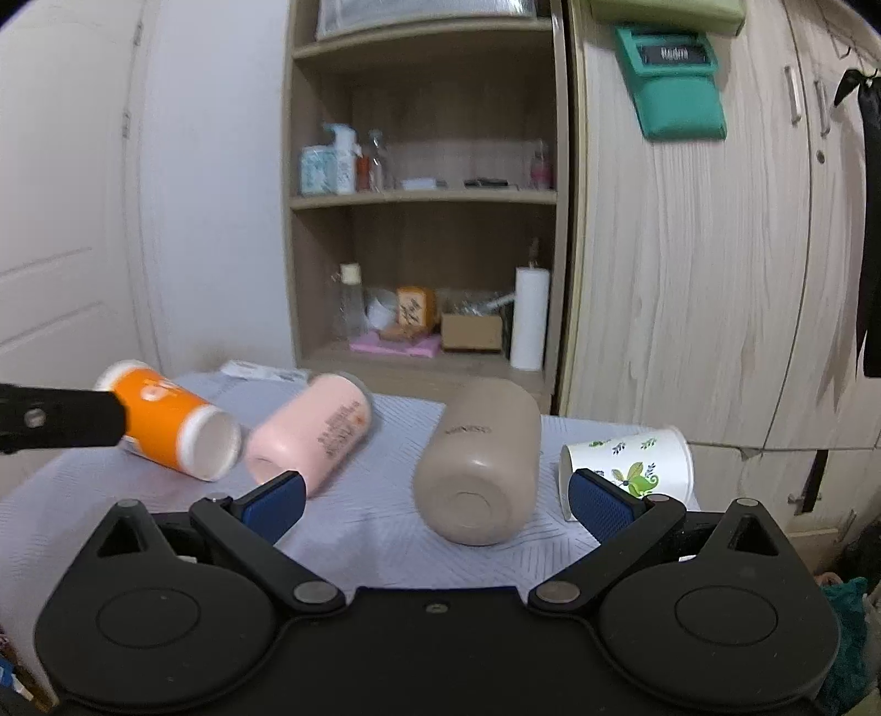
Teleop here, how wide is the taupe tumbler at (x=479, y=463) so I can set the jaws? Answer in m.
0.069 m

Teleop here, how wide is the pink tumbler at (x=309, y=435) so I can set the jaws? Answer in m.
0.061 m

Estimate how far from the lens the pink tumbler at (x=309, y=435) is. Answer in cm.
26.6 cm

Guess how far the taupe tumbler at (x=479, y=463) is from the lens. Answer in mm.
214 mm

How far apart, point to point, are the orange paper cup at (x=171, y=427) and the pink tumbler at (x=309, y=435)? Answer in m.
0.115 m

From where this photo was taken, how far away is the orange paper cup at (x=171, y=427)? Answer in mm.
262 mm

